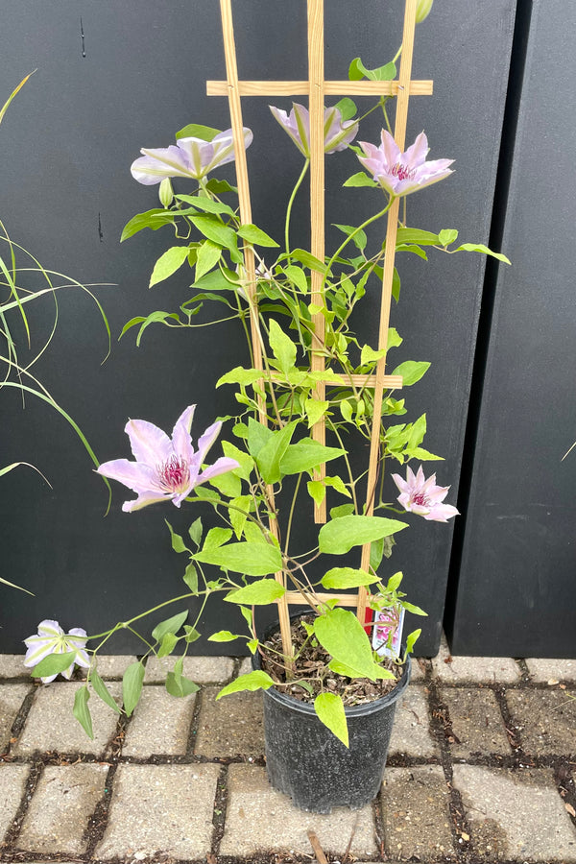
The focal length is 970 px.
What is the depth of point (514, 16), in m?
1.496
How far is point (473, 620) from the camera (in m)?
1.887
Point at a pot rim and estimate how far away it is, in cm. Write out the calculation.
Location: (349, 708)
Edges: (253, 666), (399, 697)
Size in the image = sqrt((399 - 253)**2 + (697 - 666)**2) = 149 px
Actual size ~ 22.7 cm
Distance = focal length * actual size / size in the image = 970 * 22.7 / 149 = 147.8 cm
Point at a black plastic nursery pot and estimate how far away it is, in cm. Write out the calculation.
Location: (324, 753)
Edges: (266, 755), (389, 743)
Size in the image = sqrt((389 - 266)**2 + (755 - 743)**2) = 124 px
Actual size ~ 19.6 cm
Distance = focal length * actual size / size in the image = 970 * 19.6 / 124 = 153.3 cm
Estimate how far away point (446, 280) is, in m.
1.641
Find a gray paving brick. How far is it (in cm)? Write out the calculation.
Location: (285, 822)
Edges: (228, 808), (373, 841)
Size in the image = sqrt((373 - 228)**2 + (841 - 808)**2) = 149 px
Actual size ~ 24.2 cm
Distance = focal length * actual size / size in the image = 970 * 24.2 / 149 = 157.5 cm
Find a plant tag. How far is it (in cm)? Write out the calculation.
Location: (387, 628)
Edges: (385, 656), (391, 606)
Size in the image = sqrt((391 - 385)**2 + (656 - 606)**2) = 50 px
Actual size ~ 8.1 cm
Distance = focal length * actual size / size in the image = 970 * 8.1 / 50 = 157.1 cm
